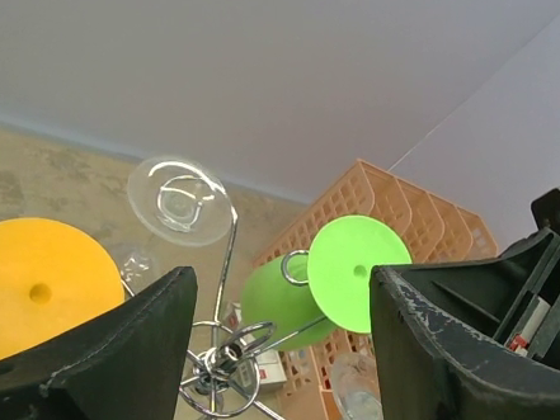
closer one (the rack at [216, 360], pixel [497, 57]) ... The rack at [216, 360].
camera range to pixel [451, 156] ... 38.9 in.
depth to pixel [141, 193] ... 11.6 in.
extra depth of pixel [398, 137] over pixel [288, 60] ... 9.3 in.
distance from camera to pixel [343, 83] ... 33.6 in.
pixel [438, 312] camera distance ... 4.1 in.
range pixel [141, 193] to pixel [438, 312] ... 8.8 in.
